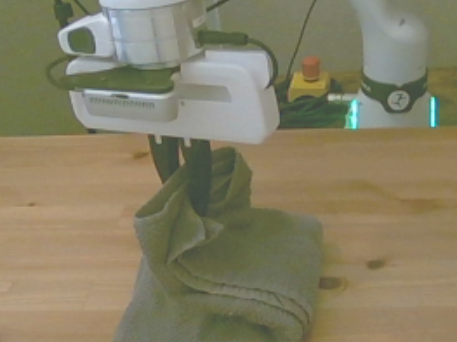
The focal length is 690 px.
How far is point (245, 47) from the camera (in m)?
0.57
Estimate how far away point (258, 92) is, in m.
0.58
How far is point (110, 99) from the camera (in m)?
0.63
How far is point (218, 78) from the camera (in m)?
0.58
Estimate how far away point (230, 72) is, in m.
0.57
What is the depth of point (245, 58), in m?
0.57
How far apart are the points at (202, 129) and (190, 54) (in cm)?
6.9
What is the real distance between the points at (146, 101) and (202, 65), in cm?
7.3
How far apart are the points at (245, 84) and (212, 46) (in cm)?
4.6
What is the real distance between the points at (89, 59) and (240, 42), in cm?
14.2
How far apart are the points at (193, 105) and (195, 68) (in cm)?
3.5
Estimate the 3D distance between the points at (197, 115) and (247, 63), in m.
0.07
